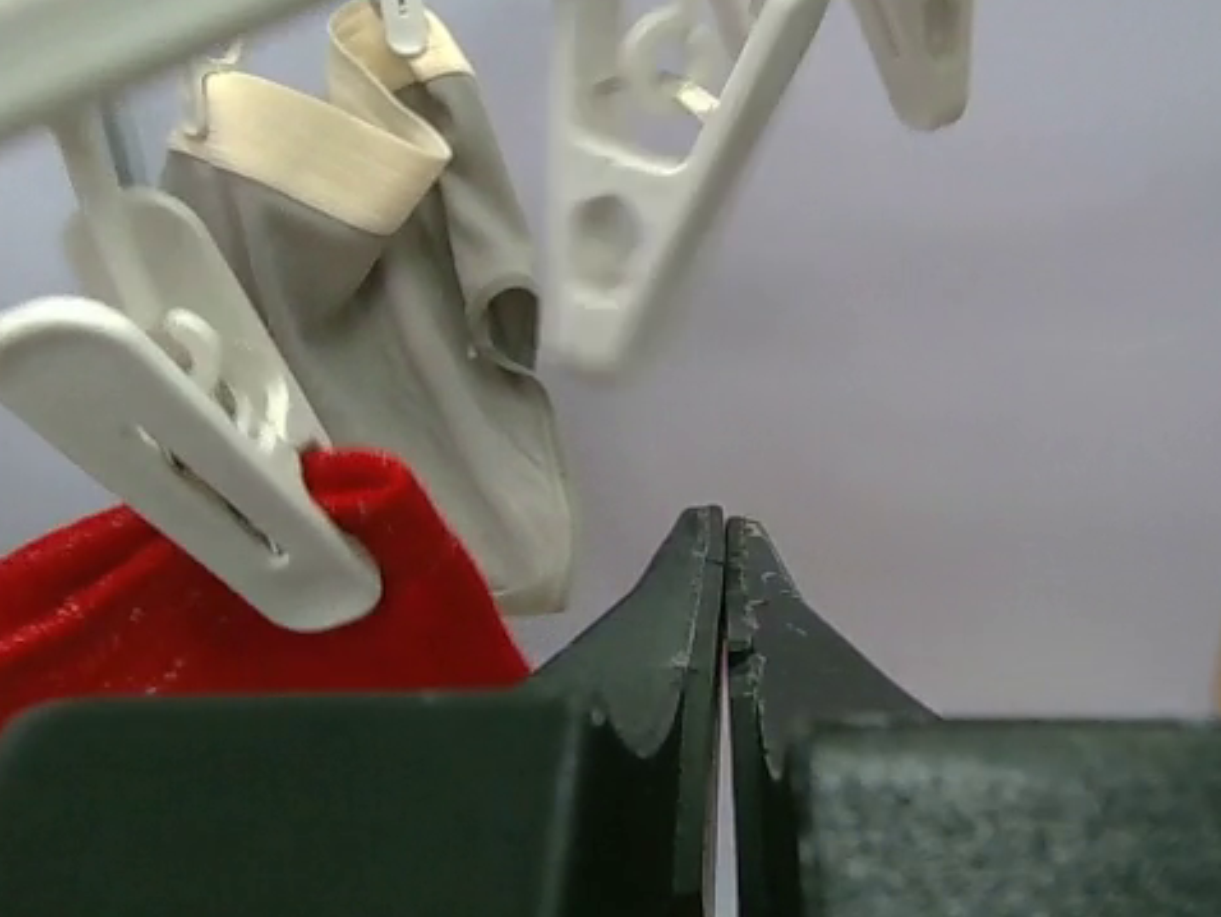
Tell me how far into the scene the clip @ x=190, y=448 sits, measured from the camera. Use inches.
4.1 in.

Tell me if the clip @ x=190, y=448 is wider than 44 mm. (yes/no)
no

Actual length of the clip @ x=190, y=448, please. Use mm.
It comes to about 48 mm.

